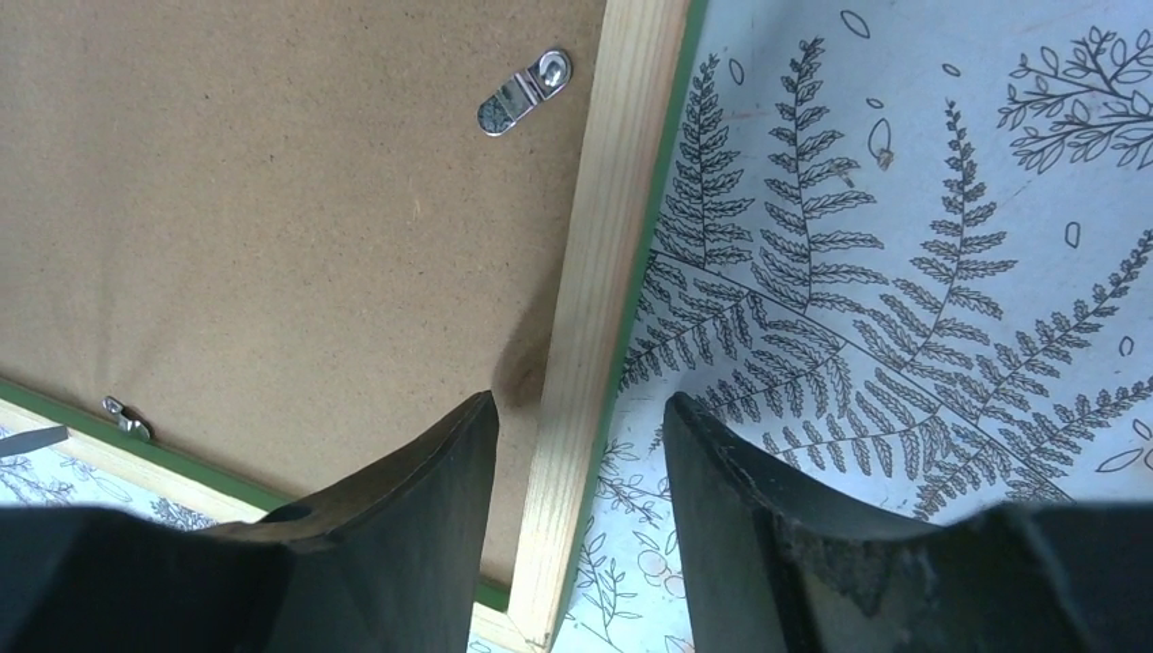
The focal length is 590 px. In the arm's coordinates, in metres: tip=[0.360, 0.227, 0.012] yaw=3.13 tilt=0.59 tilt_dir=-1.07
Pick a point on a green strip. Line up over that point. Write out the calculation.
Green strip: pixel (675, 119)
Where the gripper would land: (578, 405)
Error right in the picture ≈ 0.020 m
Error up in the picture ≈ 0.068 m
Picture right, in the arm's axes = (cos(yaw), sin(yaw)) = (cos(3.13), sin(3.13)) = (-1.000, 0.012)
Picture up, in the arm's axes = (-sin(yaw), cos(yaw)) = (-0.012, -1.000)
Move = error right × picture right + error up × picture up = 0.020 × (-1.000, 0.012) + 0.068 × (-0.012, -1.000) = (-0.021, -0.068) m
New position = tip + move = (0.360, 0.227) + (-0.021, -0.068) = (0.339, 0.159) m
Length of the move = √((-0.021)² + (-0.068)²) = 0.071 m
Lined up already (within 0.02 m)? 0.071 ≥ 0.02, so no
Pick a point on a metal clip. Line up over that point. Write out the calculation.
Metal clip: pixel (539, 82)
Where the gripper would land: (578, 405)
Error right in the picture ≈ -0.011 m
Error up in the picture ≈ 0.076 m
Picture right, in the arm's axes = (cos(yaw), sin(yaw)) = (cos(3.13), sin(3.13)) = (-1.000, 0.012)
Picture up, in the arm's axes = (-sin(yaw), cos(yaw)) = (-0.012, -1.000)
Move = error right × picture right + error up × picture up = -0.011 × (-1.000, 0.012) + 0.076 × (-0.012, -1.000) = (0.010, -0.076) m
New position = tip + move = (0.360, 0.227) + (0.010, -0.076) = (0.370, 0.151) m
Length of the move = √(0.010² + (-0.076)²) = 0.077 m
Lined up already (within 0.02 m)? 0.077 ≥ 0.02, so no
